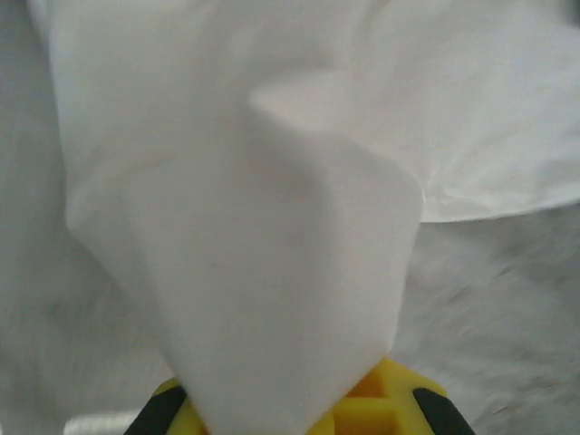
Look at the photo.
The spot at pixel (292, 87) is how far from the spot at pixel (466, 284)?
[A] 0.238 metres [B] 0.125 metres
[A] 0.238 metres

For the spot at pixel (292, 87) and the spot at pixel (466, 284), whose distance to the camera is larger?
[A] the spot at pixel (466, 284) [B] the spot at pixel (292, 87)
[A] the spot at pixel (466, 284)

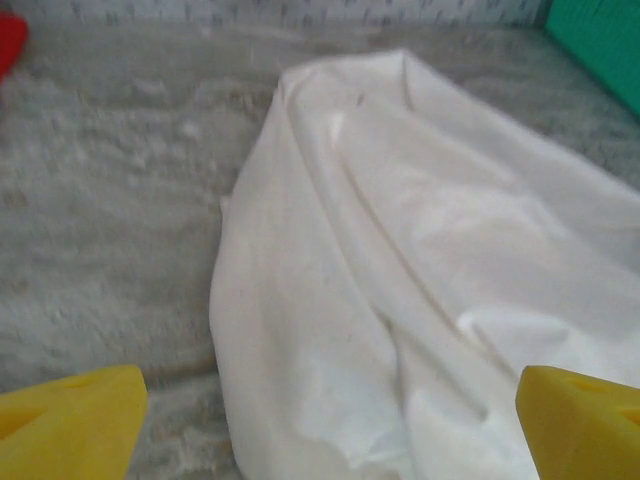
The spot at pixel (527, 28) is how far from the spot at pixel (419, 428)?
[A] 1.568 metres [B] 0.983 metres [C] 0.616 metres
[C] 0.616 metres

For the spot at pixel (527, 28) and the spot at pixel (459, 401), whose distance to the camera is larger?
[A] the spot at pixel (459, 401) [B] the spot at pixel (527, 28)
[B] the spot at pixel (527, 28)

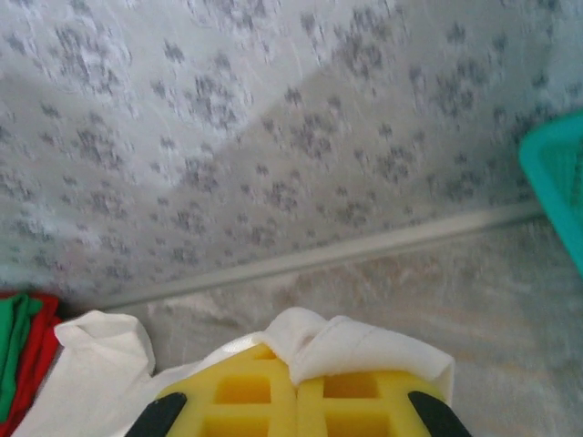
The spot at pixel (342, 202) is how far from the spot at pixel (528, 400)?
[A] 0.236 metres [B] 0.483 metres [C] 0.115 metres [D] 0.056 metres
[A] 0.236 metres

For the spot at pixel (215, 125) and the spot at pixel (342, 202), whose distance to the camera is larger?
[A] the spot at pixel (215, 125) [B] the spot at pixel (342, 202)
[B] the spot at pixel (342, 202)

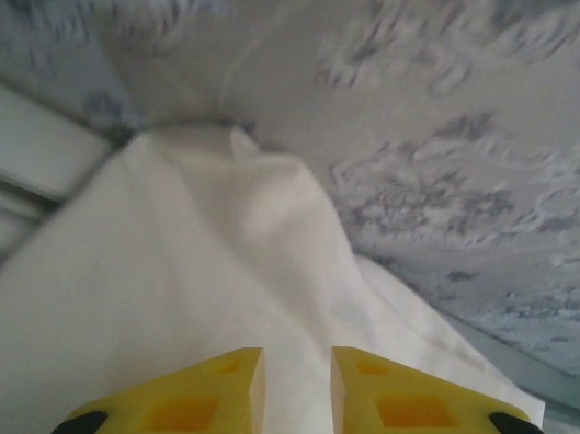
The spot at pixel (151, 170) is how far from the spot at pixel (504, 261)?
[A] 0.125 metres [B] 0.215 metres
[A] 0.125 metres

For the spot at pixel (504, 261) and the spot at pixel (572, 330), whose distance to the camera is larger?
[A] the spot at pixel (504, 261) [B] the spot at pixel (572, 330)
[B] the spot at pixel (572, 330)

